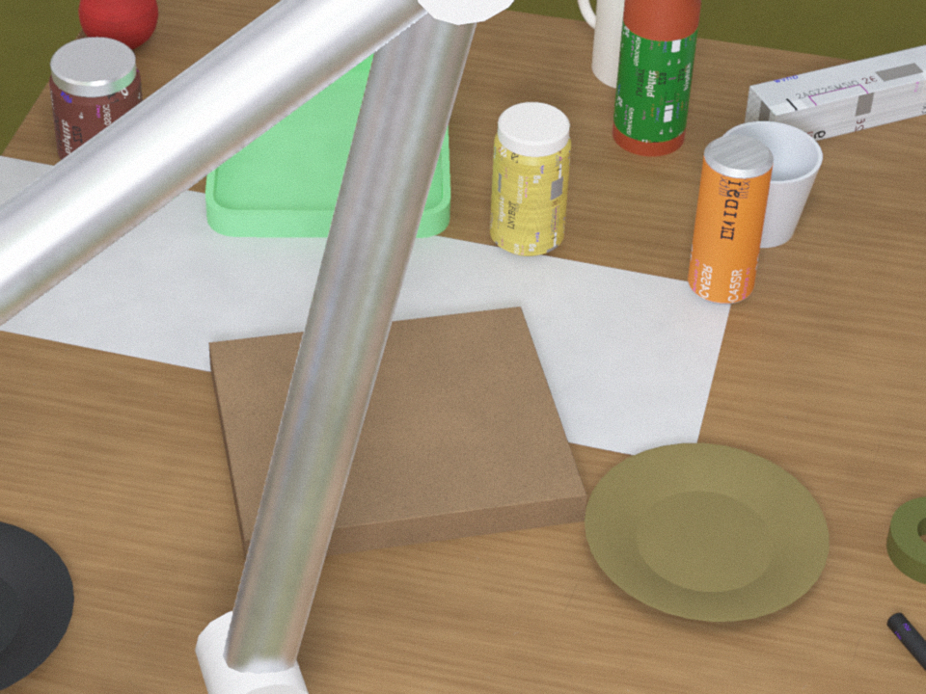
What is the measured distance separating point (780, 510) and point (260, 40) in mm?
729

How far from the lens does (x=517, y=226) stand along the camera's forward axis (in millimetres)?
1717

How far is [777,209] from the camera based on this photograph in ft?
5.662

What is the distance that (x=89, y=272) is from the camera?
1.713 metres

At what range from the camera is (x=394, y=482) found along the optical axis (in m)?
1.509

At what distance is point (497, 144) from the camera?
1.691 metres

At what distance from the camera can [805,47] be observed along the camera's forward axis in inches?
135.42

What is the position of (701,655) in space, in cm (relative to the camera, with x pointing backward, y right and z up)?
(-143.7, 16.0, -20.7)

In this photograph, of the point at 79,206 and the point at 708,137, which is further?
the point at 708,137

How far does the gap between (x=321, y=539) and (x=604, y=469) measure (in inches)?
18.01

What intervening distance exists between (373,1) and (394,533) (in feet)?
2.090

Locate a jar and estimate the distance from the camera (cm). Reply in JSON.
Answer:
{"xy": [530, 179], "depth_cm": 168.4}

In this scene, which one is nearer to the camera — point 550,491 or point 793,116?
point 550,491

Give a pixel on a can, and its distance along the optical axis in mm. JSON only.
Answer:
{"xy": [729, 219], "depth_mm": 1643}

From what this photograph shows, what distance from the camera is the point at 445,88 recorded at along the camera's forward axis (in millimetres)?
971

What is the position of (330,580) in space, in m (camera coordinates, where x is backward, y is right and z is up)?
(-1.477, -0.091, -0.161)

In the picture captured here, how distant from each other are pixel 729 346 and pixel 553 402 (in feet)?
0.574

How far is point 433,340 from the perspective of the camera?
5.321 feet

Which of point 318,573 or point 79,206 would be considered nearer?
point 79,206
